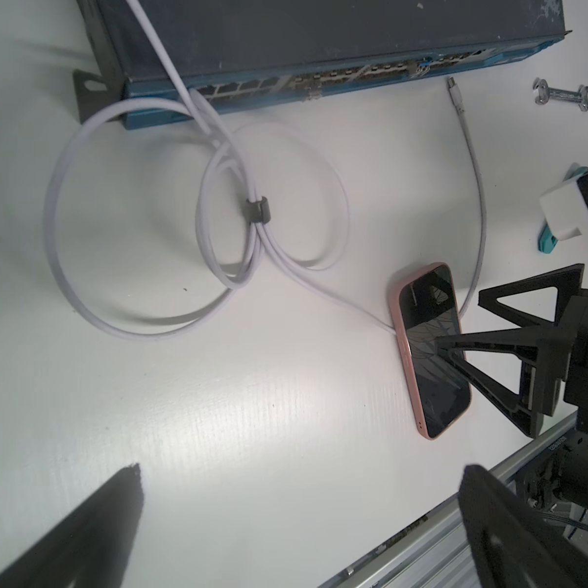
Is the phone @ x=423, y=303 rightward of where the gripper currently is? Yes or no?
yes
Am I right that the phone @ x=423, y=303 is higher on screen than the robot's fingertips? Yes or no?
yes
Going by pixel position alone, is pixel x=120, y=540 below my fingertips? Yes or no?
yes
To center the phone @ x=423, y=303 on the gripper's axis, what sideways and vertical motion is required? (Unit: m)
0.112 right, then 0.055 down
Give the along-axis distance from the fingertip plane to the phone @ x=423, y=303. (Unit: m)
0.201
